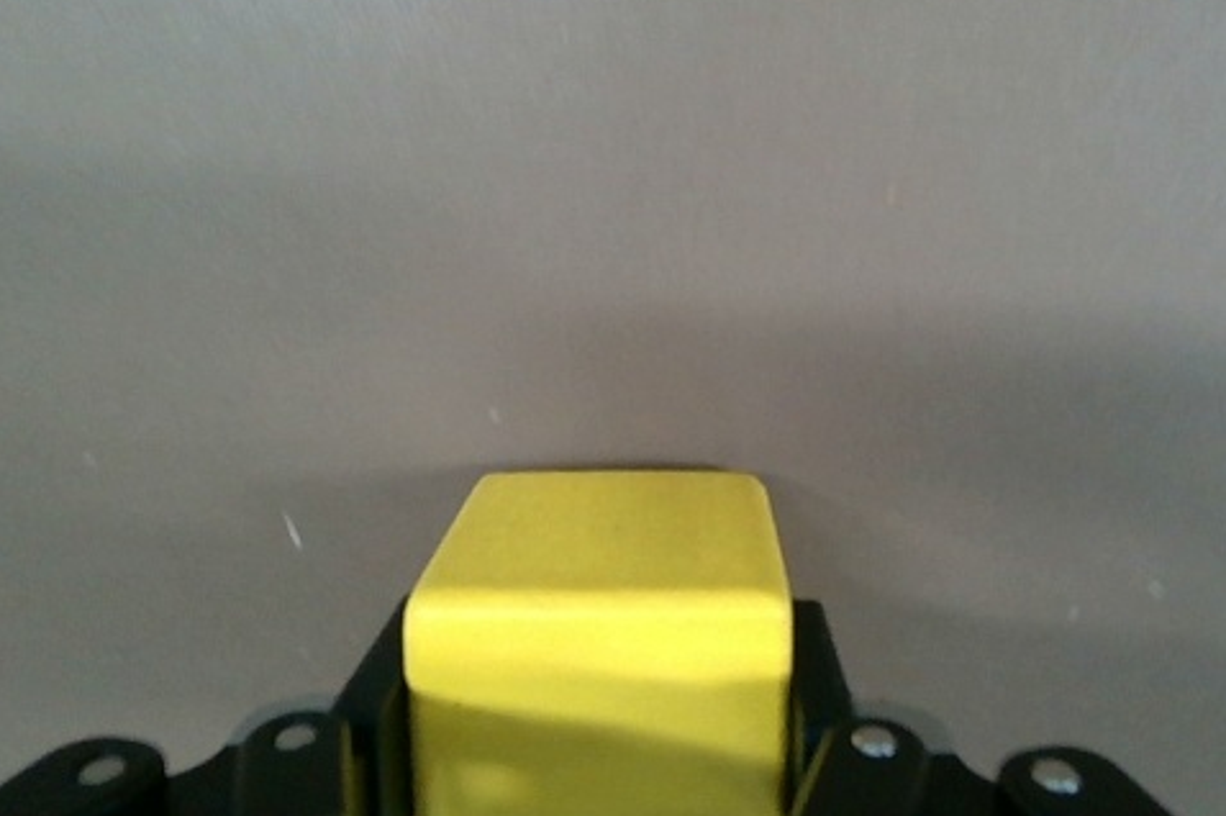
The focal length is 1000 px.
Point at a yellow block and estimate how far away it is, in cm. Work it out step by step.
Pixel: (593, 617)
Opposite edges: (411, 688), (786, 688)
Apparent span = 786 - 411 = 375 px
Actual span ~ 4.9 cm
Distance = focal length * actual span / apparent span = 1000 * 4.9 / 375 = 13.1 cm
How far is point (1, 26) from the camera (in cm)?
16.6
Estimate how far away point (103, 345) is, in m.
0.17
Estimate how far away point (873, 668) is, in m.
0.18
